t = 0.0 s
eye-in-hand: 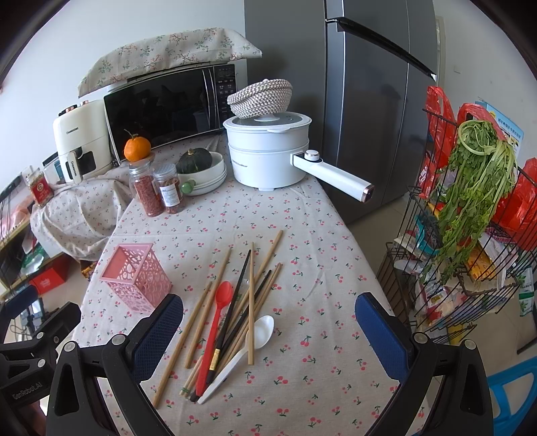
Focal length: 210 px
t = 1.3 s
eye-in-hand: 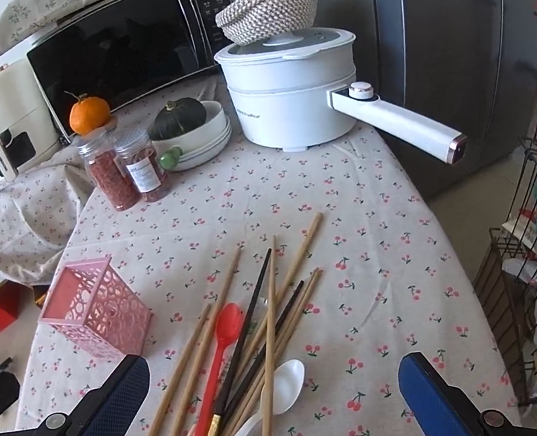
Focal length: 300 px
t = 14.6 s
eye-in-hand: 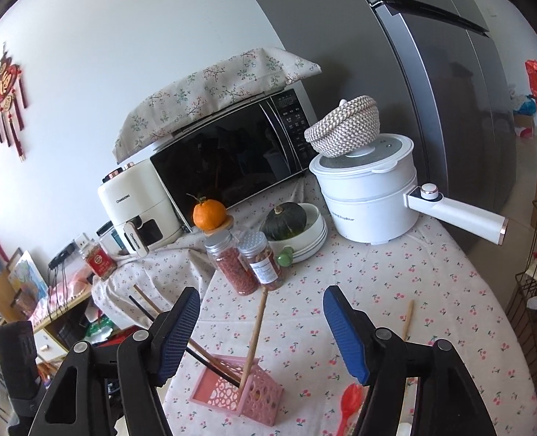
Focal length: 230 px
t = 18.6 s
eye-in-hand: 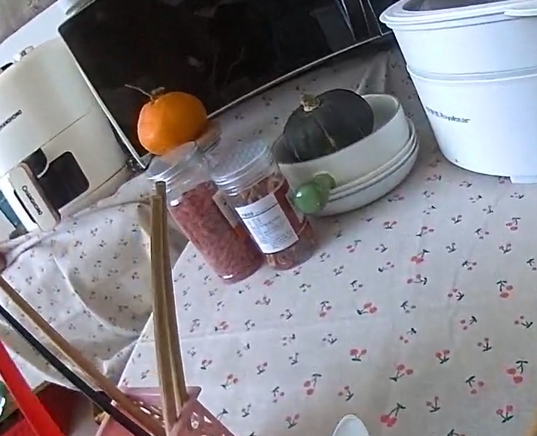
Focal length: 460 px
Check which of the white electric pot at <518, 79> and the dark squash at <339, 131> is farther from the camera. the dark squash
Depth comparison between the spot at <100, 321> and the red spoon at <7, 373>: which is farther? the spot at <100, 321>
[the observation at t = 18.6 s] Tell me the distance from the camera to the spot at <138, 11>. 55.9 centimeters
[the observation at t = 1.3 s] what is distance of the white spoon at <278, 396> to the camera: 22.7 centimeters
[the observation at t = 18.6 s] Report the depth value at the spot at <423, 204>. 43.7 centimeters
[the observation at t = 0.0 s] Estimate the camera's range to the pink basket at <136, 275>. 22.9 centimeters
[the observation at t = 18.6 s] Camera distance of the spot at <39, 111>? 65.6 centimeters
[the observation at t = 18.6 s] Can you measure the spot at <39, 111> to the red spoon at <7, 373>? 57.5 centimeters
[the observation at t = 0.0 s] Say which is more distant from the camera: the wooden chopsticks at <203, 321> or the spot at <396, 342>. the wooden chopsticks at <203, 321>
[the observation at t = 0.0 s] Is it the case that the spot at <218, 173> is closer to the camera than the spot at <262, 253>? no
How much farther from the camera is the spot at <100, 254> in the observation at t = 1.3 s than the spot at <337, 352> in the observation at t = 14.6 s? 14.1 centimeters
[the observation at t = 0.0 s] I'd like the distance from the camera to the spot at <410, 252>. 41.8 centimeters
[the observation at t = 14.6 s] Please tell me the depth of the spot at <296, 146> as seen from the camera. 61.9 centimeters
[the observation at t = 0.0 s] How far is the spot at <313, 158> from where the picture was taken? 43.9 centimeters
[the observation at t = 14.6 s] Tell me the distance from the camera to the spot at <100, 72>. 63.1 centimeters
